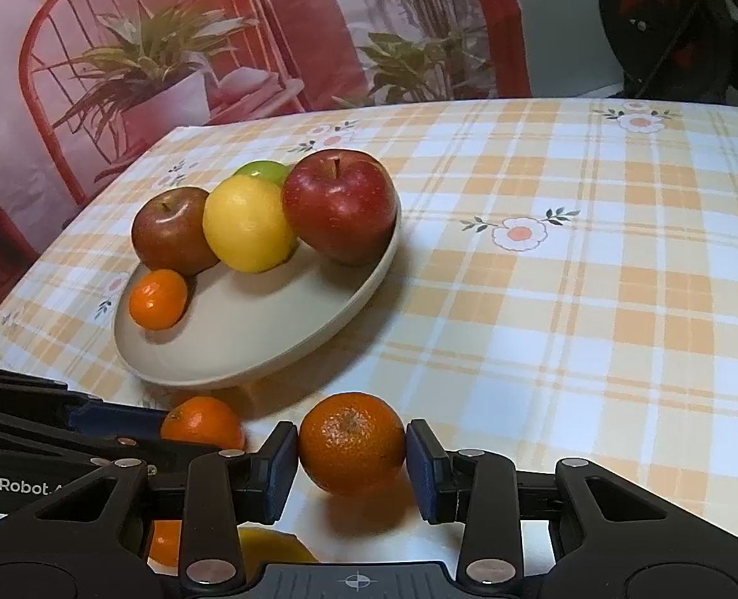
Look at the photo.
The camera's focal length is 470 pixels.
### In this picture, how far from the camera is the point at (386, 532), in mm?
The depth is 163 mm.

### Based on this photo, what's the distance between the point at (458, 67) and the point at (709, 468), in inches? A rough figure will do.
About 35 in.

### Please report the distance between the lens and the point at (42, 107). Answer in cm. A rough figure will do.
Close to 55 cm.

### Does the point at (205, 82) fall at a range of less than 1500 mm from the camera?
yep

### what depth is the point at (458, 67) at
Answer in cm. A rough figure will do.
The depth is 84 cm.

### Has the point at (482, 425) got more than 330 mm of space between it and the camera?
nope

